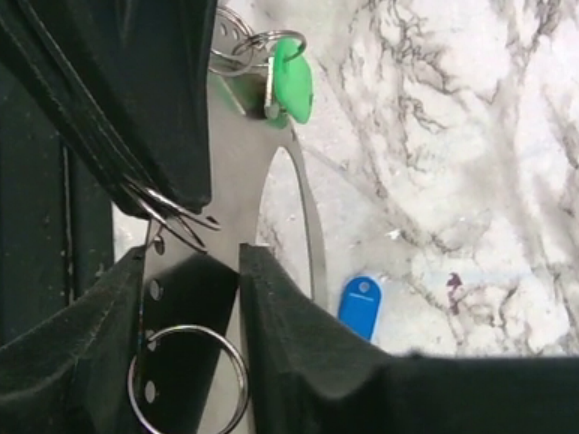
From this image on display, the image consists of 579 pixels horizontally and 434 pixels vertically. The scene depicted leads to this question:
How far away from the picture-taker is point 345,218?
0.377 m

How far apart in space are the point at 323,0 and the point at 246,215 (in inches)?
10.92

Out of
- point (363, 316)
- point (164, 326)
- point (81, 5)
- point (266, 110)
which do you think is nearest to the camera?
point (81, 5)

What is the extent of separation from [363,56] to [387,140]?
0.059m

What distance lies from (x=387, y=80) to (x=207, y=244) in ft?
0.912

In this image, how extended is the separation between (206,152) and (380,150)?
267mm

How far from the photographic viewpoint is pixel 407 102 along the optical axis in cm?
39.0

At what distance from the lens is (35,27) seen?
100 mm

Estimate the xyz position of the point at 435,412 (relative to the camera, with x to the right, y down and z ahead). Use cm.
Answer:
(0.8, 1.0, 3.3)

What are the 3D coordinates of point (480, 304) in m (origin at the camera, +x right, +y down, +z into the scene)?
(0.116, 0.053, 0.376)

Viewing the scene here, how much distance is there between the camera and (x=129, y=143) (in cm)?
11.3

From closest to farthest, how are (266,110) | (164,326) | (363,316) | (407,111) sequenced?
(164,326) < (266,110) < (363,316) < (407,111)

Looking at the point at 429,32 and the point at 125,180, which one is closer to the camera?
the point at 125,180

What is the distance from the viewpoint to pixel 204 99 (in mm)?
129

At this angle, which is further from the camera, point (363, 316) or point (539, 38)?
point (539, 38)

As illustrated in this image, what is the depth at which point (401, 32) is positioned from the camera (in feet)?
1.300

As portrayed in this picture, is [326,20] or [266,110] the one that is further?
[326,20]

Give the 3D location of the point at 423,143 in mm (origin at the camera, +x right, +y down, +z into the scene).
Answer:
(85, -48, 387)

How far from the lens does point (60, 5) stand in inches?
3.80

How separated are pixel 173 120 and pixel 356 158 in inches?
10.70

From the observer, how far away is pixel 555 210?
388mm

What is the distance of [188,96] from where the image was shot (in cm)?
12.6

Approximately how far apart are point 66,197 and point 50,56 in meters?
0.285
